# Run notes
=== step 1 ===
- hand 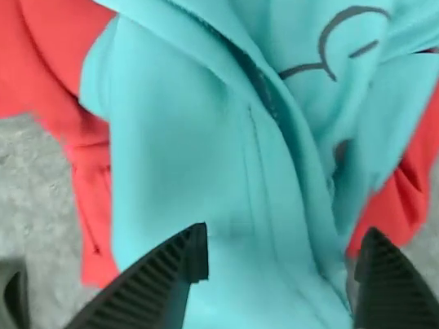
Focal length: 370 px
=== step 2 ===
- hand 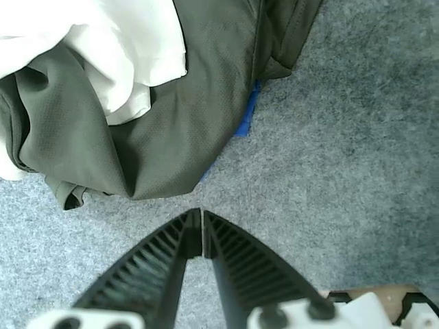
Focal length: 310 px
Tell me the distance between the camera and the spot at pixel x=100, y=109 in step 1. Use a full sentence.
The camera sees the spot at pixel x=100, y=109 in step 1 at a depth of 17.1 centimeters.
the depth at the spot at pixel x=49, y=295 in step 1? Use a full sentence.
The spot at pixel x=49, y=295 in step 1 sits 19.3 centimeters from the camera.
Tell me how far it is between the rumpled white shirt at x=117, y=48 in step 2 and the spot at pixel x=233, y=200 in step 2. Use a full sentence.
In the real scene, the rumpled white shirt at x=117, y=48 in step 2 and the spot at pixel x=233, y=200 in step 2 are separated by 14.4 centimeters, point to point.
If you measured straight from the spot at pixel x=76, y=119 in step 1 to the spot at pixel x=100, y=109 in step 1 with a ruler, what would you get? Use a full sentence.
The segment joining the spot at pixel x=76, y=119 in step 1 and the spot at pixel x=100, y=109 in step 1 has a length of 1.5 centimeters.
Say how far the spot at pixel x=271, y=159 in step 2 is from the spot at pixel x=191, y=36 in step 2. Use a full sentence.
The straight-line distance between the spot at pixel x=271, y=159 in step 2 and the spot at pixel x=191, y=36 in step 2 is 10.8 centimeters.
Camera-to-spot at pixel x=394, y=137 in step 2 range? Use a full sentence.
The spot at pixel x=394, y=137 in step 2 is at a depth of 22.2 centimeters.
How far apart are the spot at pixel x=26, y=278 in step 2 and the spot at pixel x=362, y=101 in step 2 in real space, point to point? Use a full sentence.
In the real scene, the spot at pixel x=26, y=278 in step 2 and the spot at pixel x=362, y=101 in step 2 are separated by 35.3 centimeters, point to point.
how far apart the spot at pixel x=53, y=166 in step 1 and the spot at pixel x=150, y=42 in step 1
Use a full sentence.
Measured point to point, the spot at pixel x=53, y=166 in step 1 and the spot at pixel x=150, y=42 in step 1 are 8.6 centimeters apart.
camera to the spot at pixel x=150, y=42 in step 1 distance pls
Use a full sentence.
Relative to the camera, the spot at pixel x=150, y=42 in step 1 sits at a depth of 15.0 centimeters.
